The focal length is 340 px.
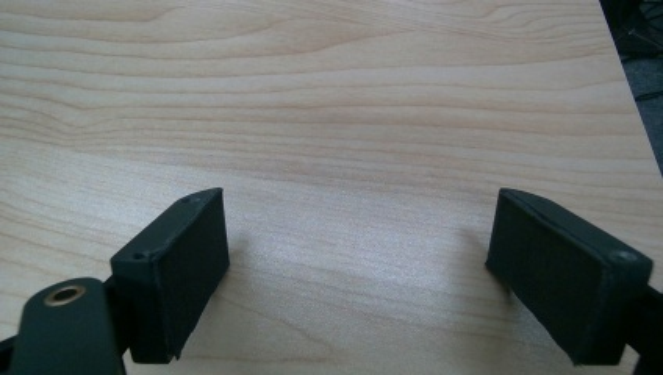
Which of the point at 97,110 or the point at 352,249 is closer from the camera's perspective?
the point at 352,249

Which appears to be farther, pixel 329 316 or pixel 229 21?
pixel 229 21

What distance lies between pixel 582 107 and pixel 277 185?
4.81 inches

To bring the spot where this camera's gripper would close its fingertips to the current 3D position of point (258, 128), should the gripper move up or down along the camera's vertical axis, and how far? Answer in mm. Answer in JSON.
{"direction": "up", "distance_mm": 31}

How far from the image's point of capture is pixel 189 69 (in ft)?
0.464

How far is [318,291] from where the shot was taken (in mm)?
98

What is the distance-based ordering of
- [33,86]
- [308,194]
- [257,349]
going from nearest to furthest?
[257,349]
[308,194]
[33,86]

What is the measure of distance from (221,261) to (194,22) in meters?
0.119

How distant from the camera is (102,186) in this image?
4.51 inches

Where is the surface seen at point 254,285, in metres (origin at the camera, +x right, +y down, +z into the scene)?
(-0.022, 0.028, 0.099)

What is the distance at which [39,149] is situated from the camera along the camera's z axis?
122 mm

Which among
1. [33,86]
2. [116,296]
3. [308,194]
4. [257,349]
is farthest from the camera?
[33,86]

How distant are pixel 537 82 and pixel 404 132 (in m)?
0.063

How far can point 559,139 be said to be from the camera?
125 mm

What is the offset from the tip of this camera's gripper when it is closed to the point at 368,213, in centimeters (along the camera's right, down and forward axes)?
(0.3, 0.0, -0.2)

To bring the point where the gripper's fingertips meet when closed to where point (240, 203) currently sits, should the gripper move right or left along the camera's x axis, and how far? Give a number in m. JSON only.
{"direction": "left", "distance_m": 0.039}

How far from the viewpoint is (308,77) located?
139mm

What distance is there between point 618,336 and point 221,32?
0.168 m

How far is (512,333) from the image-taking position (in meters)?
0.093

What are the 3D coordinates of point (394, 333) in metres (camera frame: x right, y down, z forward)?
(0.018, 0.040, 0.093)

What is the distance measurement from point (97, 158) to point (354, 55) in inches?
4.22

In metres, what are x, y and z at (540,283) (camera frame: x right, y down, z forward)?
(0.046, 0.021, 0.073)

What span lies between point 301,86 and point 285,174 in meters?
0.041

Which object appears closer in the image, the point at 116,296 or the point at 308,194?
the point at 116,296

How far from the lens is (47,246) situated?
104 millimetres

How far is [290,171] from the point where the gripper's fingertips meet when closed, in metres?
0.027

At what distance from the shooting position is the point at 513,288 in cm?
8.4
